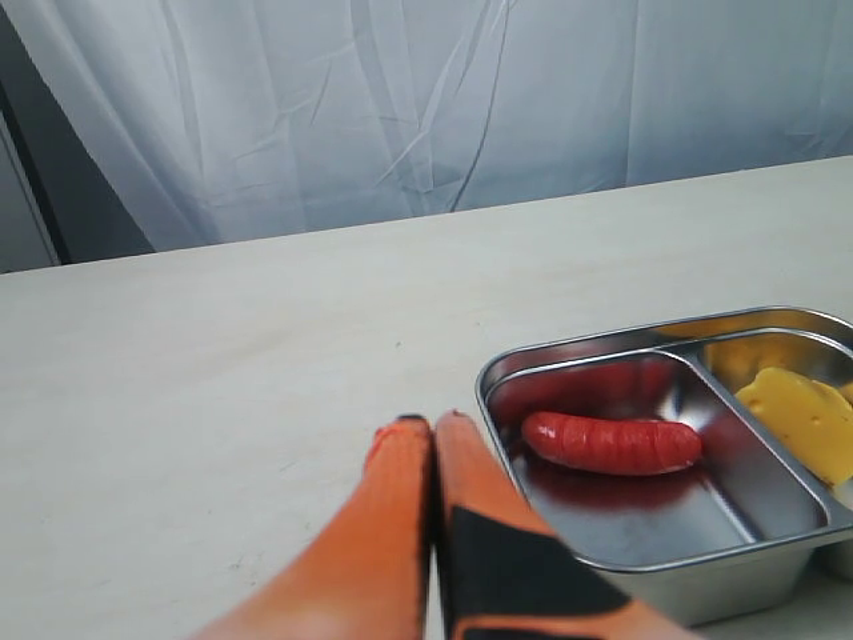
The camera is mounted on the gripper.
Need to move the gripper away from the cheese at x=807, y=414 — which way sideways should it go?
A) left
B) right
Answer:
A)
Moving the cheese toward the sausage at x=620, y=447: is that a move to the left or to the right in this view?
A) left
B) right
Answer:
A)
To withdraw sideways from the shiny two-compartment steel lunch box at x=671, y=527, should the gripper move to the left or to the right?
A) left
B) right
Answer:
A)
Relative to where the shiny two-compartment steel lunch box at x=671, y=527 is in the frame, is the cheese up or down?
A) down
B) up
Answer:
B)
Moving 400 millimeters along the pointing direction, do the gripper's fingertips undershoot the cheese?
A) Yes
B) No
Answer:
B)
